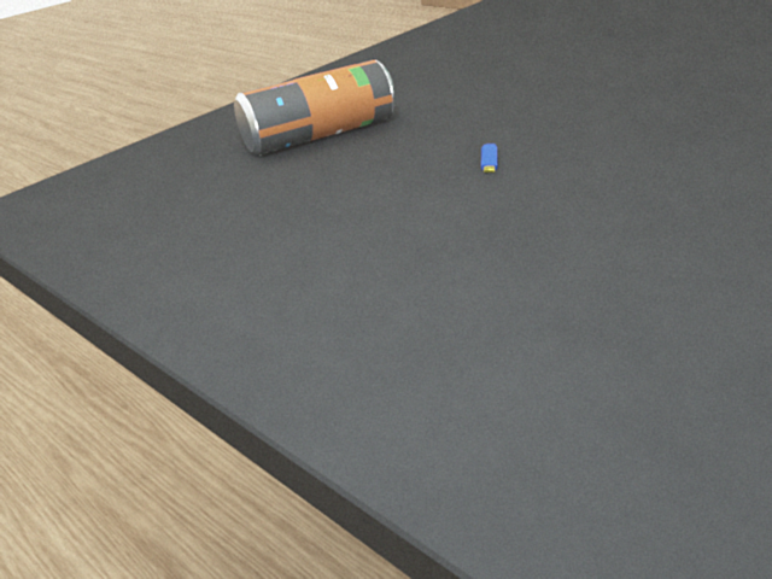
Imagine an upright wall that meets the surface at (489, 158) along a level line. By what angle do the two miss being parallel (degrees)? 89°
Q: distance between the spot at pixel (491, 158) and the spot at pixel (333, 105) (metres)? 0.147 m
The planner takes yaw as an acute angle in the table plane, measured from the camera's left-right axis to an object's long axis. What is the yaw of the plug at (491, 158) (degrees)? 83°
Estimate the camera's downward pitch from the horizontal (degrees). 35°
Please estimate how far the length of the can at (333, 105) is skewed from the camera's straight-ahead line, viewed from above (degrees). 66°
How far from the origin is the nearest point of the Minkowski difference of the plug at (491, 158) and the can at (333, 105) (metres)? 0.101 m
